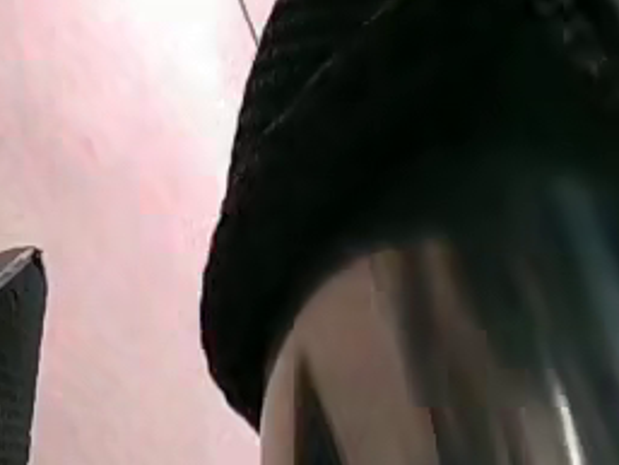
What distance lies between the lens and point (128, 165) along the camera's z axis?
264mm

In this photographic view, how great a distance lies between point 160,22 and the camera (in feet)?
1.02

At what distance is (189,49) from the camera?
317 millimetres

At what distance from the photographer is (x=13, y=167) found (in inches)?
9.12

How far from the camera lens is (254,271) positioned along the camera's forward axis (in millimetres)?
90

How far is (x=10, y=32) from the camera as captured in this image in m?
0.26

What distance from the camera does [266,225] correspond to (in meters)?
0.09
